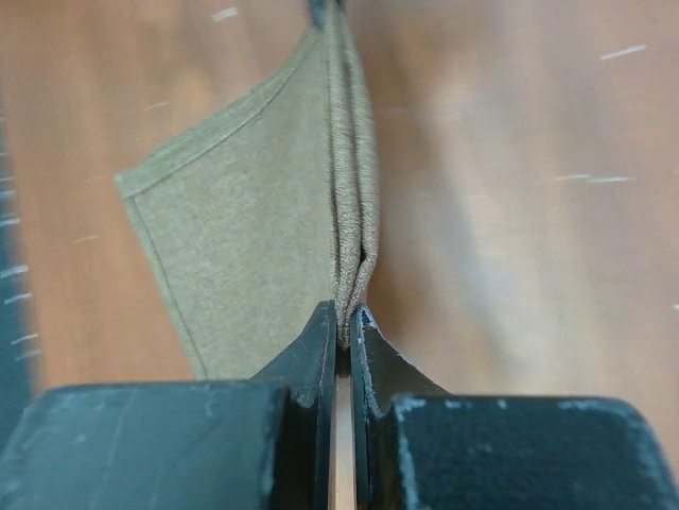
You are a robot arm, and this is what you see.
> what depth is the spot at (x=275, y=115) at
Answer in centimetres. Roughly is fine. Answer in JSON.
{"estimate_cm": 30}
> From the camera's point of view, is the spot at (x=275, y=272) more than 20 centimeters away? Answer in JSON.
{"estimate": true}
> Tell which is farther away: the spot at (x=13, y=288) or the spot at (x=585, y=139). Answer in JSON.
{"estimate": "spot at (x=13, y=288)"}
> Looking at this photo, what's the depth of the spot at (x=611, y=83)? Answer in centimetres. Roughly is fine. Answer in JSON.
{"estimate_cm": 26}
> Would you say the spot at (x=149, y=300) or the spot at (x=487, y=64) is farther from the camera? Answer in JSON.
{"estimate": "spot at (x=149, y=300)"}
> how far apart the spot at (x=585, y=139) and the spot at (x=149, y=300)
Answer in centimetres. Roughly is fine. Answer in JSON.
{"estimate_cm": 33}
> dist the spot at (x=487, y=64) to the spot at (x=611, y=83)? Answer in centimetres. Roughly is fine. Answer in JSON.
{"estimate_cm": 8}
> What's the 3D distance the spot at (x=275, y=115) to the spot at (x=275, y=272)? Answer in centimetres. Roughly is fine. Answer in JSON.
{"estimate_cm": 11}
